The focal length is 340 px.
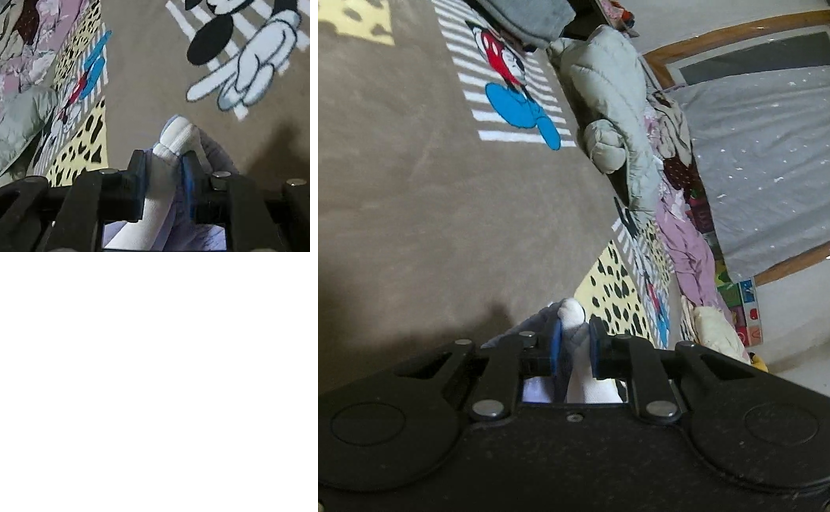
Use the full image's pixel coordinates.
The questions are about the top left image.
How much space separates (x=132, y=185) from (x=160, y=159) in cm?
3.0

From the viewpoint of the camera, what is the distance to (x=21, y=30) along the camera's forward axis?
1.286m

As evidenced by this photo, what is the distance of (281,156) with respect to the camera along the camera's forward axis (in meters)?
0.204

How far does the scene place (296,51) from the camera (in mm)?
224

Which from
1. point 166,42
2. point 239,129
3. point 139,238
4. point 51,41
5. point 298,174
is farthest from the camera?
point 51,41

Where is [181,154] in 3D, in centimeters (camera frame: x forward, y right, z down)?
(13.1, 1.0, 1.1)

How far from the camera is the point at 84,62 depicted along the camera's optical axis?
0.755 meters

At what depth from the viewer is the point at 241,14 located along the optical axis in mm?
298

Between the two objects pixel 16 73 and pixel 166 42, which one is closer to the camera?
pixel 166 42

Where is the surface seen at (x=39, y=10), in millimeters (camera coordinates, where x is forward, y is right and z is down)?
(1217, -454, -434)

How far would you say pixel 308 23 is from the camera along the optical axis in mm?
221

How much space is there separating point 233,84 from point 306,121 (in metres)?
0.088

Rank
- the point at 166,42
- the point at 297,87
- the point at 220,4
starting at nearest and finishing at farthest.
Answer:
1. the point at 297,87
2. the point at 220,4
3. the point at 166,42

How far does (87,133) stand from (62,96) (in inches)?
12.92

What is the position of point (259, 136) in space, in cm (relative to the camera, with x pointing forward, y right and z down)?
(22.7, 7.1, 0.9)

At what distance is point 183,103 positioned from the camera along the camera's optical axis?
1.071 ft

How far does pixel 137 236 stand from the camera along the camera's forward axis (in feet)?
0.419

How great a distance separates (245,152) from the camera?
0.763 ft

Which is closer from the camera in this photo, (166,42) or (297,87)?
(297,87)

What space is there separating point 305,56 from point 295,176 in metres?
0.083

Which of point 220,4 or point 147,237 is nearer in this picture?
point 147,237

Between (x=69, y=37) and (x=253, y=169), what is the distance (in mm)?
988

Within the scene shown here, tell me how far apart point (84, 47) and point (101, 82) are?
294 millimetres
